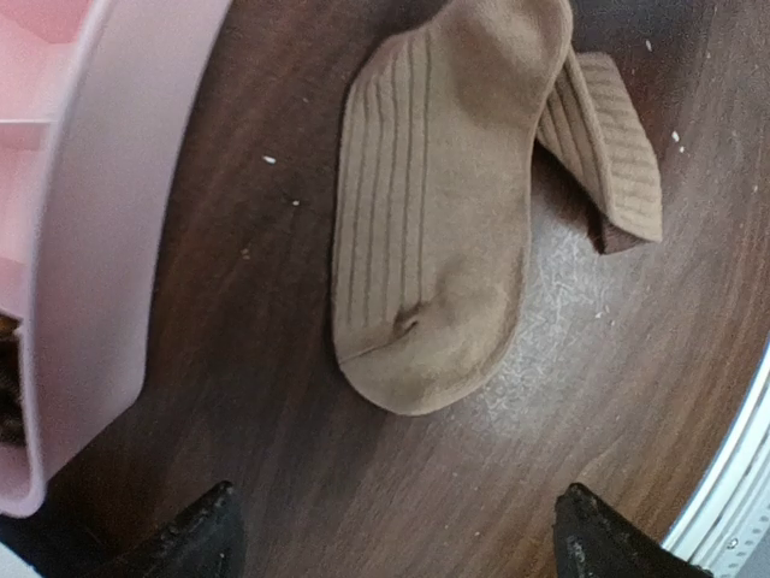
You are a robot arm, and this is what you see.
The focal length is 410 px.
### If the photo were flipped horizontally, which side would the tan sock at pixel <592, 131> be on, left or right?
left

### If the gripper were directly over the tan-beige sock at pixel <448, 101> but should be over the tan sock at pixel <592, 131>, which way should it shift to correct the error, right or left?
right

